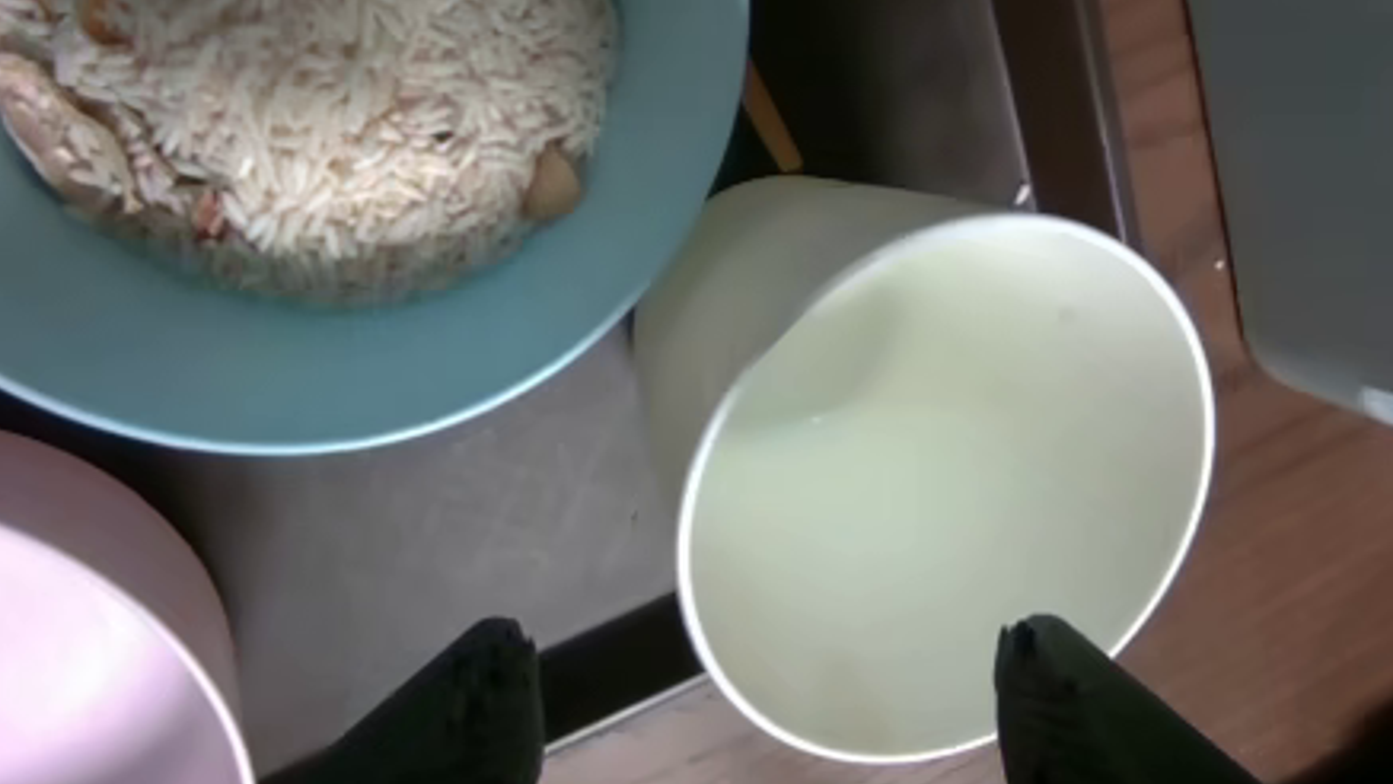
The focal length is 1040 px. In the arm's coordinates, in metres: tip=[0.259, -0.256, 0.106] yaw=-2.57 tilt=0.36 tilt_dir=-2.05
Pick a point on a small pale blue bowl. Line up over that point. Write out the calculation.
Small pale blue bowl: at (167, 361)
Where the gripper would land: (685, 546)
Error right in the image ~ -0.061 m
Error up in the image ~ 0.011 m
Image right, in the arm's axes = (cos(yaw), sin(yaw)) = (cos(-2.57), sin(-2.57)) = (-0.841, -0.541)
Image up, in the arm's axes = (-sin(yaw), cos(yaw)) = (0.541, -0.841)
Move = error right * image right + error up * image up = -0.061 * (-0.841, -0.541) + 0.011 * (0.541, -0.841) = (0.057, 0.024) m
Target = tip + move = (0.259, -0.256) + (0.057, 0.024) = (0.316, -0.232) m
Length of the move = sqrt(0.057**2 + 0.024**2) = 0.062 m
Lined up already (within 0.02 m)? 0.062 >= 0.02, so no
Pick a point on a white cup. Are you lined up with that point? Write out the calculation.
White cup: at (926, 380)
Where the gripper would land: (685, 546)
Error right in the image ~ 0.057 m
Error up in the image ~ -0.005 m, after correcting for the viewing angle (in raw pixels, the point is above the landing spot)
Image right, in the arm's axes = (cos(yaw), sin(yaw)) = (cos(-2.57), sin(-2.57)) = (-0.841, -0.541)
Image up, in the arm's axes = (-sin(yaw), cos(yaw)) = (0.541, -0.841)
Move = error right * image right + error up * image up = 0.057 * (-0.841, -0.541) + (-0.005) * (0.541, -0.841) = (-0.051, -0.027) m
Target = tip + move = (0.259, -0.256) + (-0.051, -0.027) = (0.208, -0.283) m
Length of the move = sqrt((-0.051)**2 + (-0.027)**2) = 0.058 m
Lined up (within 0.02 m)? 0.058 >= 0.02, so no
